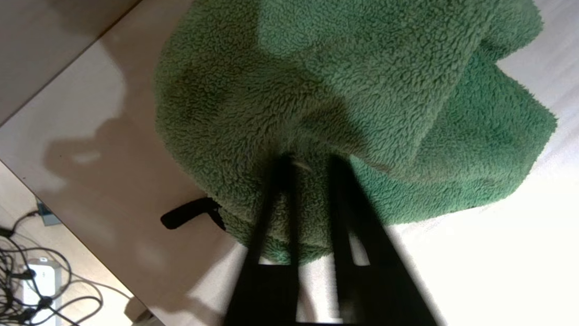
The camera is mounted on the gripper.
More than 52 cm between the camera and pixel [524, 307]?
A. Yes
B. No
B

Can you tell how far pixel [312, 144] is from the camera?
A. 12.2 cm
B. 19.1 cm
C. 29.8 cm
A

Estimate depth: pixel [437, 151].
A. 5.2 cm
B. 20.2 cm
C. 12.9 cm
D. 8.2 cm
C

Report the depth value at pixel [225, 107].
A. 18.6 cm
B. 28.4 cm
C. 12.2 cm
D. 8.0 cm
C

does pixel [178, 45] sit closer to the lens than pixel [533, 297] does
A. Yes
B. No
A

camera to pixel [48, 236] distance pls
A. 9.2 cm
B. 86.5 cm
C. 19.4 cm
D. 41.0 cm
B

